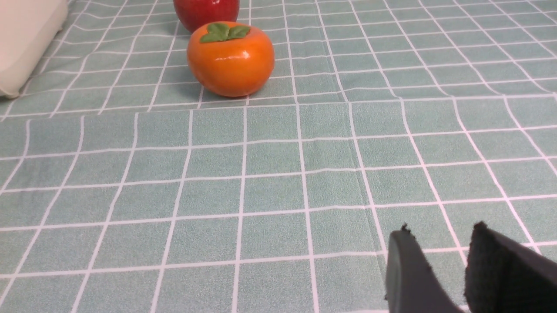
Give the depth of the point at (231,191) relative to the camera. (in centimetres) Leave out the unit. 31
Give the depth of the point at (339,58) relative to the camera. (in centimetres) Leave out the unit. 46
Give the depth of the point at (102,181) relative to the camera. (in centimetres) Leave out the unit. 32
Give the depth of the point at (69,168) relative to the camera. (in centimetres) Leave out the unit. 33
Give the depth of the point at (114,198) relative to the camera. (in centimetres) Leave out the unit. 31
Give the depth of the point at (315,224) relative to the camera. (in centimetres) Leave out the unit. 28
